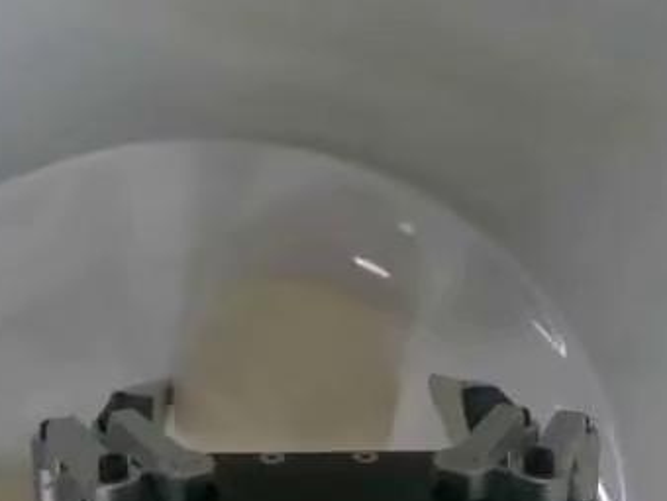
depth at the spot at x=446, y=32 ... 9.5 inches
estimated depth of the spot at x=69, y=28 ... 8.3 inches
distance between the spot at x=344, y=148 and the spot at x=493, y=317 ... 3.1 inches
